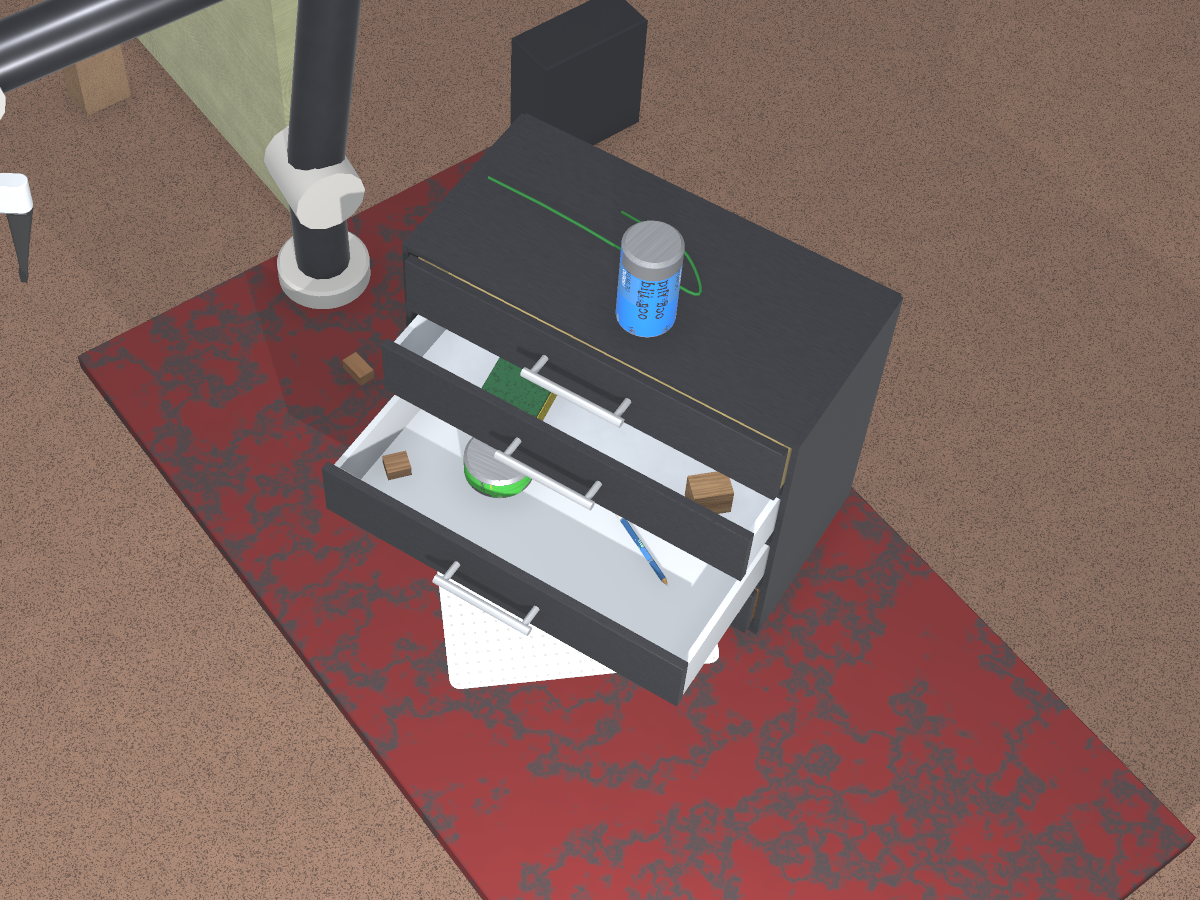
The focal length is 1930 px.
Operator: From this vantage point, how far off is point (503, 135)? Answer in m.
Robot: 2.25
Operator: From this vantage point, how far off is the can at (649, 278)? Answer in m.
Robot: 2.00
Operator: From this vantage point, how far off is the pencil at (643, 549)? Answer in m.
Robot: 2.26
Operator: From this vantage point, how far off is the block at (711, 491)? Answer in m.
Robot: 2.15
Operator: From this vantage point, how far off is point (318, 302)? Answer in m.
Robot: 2.57
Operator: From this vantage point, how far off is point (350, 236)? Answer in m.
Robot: 2.62
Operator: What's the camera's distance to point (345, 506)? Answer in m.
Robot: 2.25
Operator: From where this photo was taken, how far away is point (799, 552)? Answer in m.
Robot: 2.32
